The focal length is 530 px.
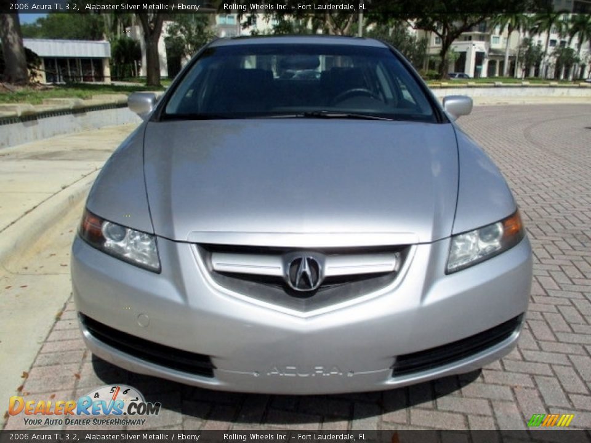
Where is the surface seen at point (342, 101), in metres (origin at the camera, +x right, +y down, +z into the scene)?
(0.29, -0.74, 3.29)

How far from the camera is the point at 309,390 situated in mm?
1955

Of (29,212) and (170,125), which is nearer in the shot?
(170,125)

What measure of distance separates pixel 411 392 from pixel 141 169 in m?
1.59

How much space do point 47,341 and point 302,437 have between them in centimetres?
157

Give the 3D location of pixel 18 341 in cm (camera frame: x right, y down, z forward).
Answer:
(-149, 65, 287)

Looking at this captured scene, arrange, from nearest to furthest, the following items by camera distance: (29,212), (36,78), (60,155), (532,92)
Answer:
(29,212) < (60,155) < (36,78) < (532,92)

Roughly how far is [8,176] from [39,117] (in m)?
3.20

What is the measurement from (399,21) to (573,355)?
41.3 meters

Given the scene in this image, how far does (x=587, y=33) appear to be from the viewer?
7425 cm

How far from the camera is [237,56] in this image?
3.62m

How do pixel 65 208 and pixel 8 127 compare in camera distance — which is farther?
pixel 8 127

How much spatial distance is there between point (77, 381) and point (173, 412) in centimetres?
55

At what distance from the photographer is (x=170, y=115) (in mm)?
3168

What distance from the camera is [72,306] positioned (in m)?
3.27

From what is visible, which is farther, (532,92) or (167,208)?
(532,92)

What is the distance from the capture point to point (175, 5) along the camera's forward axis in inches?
848

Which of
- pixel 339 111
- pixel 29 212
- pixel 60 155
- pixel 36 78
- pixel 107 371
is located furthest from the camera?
pixel 36 78

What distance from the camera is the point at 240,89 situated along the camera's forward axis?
3330mm

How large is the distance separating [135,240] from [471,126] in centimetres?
1372

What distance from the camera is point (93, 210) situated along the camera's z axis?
7.40 ft

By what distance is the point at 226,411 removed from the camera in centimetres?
232

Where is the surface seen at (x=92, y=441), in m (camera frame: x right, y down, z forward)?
(-0.83, 0.90, 2.17)
